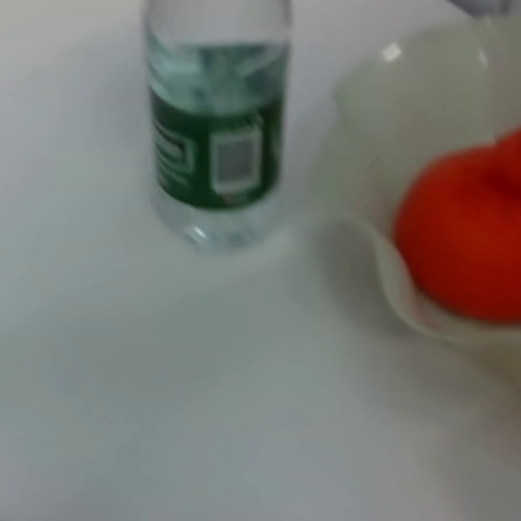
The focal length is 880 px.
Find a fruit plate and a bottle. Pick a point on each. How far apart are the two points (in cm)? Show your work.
Fruit plate: at (451, 88), depth ≈ 42.6 cm
Bottle: at (218, 18), depth ≈ 33.2 cm
Gap in the image plane ≈ 11.8 cm
Depth gap = 42.6 − 33.2 = 9.4 cm
Total distance = √(gap in the image plane² + depth gap²) = √(11.8² + 9.4²) = 15.1 cm
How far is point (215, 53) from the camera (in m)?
0.340
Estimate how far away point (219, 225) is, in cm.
40.4
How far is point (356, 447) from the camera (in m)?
0.351
